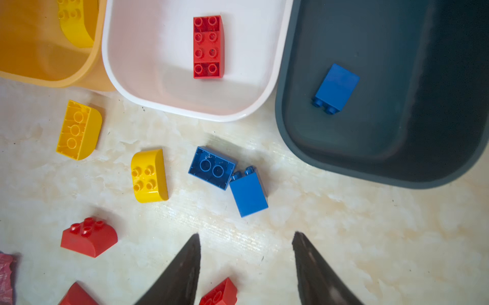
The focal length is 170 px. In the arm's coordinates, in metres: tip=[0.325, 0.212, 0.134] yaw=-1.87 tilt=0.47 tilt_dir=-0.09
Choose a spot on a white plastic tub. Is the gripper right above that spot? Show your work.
White plastic tub: at (148, 30)
Going straight down, the gripper lands at: (253, 195)
Error right in the picture ≈ -0.121 m
Error up in the picture ≈ 0.174 m
Picture right, in the arm's axes = (cos(yaw), sin(yaw)) = (cos(-1.87), sin(-1.87)) = (-0.295, -0.956)
Picture up, in the arm's axes = (-sin(yaw), cos(yaw)) = (0.956, -0.295)
Move = error right × picture right + error up × picture up = -0.121 × (-0.295, -0.956) + 0.174 × (0.956, -0.295) = (0.202, 0.064) m
Target = tip + move = (0.325, 0.212) + (0.202, 0.064) = (0.527, 0.276) m
Length of the move = √(0.202² + 0.064²) = 0.212 m
Lined up (within 0.02 m)? 0.212 ≥ 0.02, so no
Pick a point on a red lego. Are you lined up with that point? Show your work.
Red lego: at (89, 237)
Going straight down, the gripper lands at: (253, 195)
Error right in the picture ≈ -0.200 m
Error up in the picture ≈ -0.054 m
Picture right, in the arm's axes = (cos(yaw), sin(yaw)) = (cos(-1.87), sin(-1.87)) = (-0.295, -0.956)
Picture up, in the arm's axes = (-sin(yaw), cos(yaw)) = (0.956, -0.295)
Move = error right × picture right + error up × picture up = -0.200 × (-0.295, -0.956) + (-0.054) × (0.956, -0.295) = (0.007, 0.207) m
Target = tip + move = (0.325, 0.212) + (0.007, 0.207) = (0.332, 0.419) m
Length of the move = √(0.007² + 0.207²) = 0.207 m
Lined up (within 0.02 m)? 0.207 ≥ 0.02, so no
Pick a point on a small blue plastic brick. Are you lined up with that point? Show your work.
Small blue plastic brick: at (338, 85)
Going straight down, the gripper lands at: (253, 195)
Error right in the picture ≈ 0.091 m
Error up in the picture ≈ 0.110 m
Picture right, in the arm's axes = (cos(yaw), sin(yaw)) = (cos(-1.87), sin(-1.87)) = (-0.295, -0.956)
Picture up, in the arm's axes = (-sin(yaw), cos(yaw)) = (0.956, -0.295)
Move = error right × picture right + error up × picture up = 0.091 × (-0.295, -0.956) + 0.110 × (0.956, -0.295) = (0.078, -0.119) m
Target = tip + move = (0.325, 0.212) + (0.078, -0.119) = (0.403, 0.093) m
Length of the move = √(0.078² + (-0.119)²) = 0.142 m
Lined up (within 0.02 m)? 0.142 ≥ 0.02, so no
